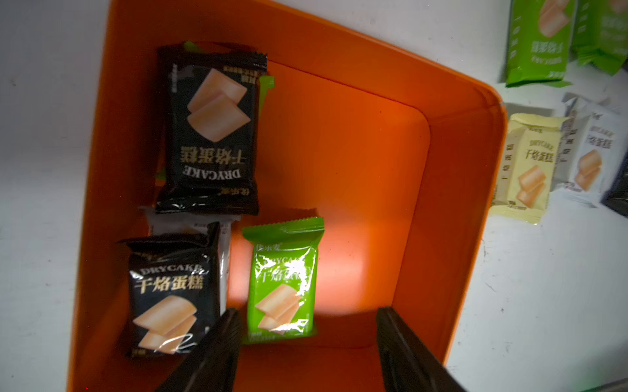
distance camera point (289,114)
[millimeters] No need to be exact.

148 mm

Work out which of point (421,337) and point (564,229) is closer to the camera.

point (421,337)

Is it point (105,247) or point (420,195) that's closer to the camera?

point (105,247)

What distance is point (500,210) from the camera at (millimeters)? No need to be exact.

183 mm

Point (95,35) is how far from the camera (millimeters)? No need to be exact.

125 mm

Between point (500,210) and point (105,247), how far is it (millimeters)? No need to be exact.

264 mm

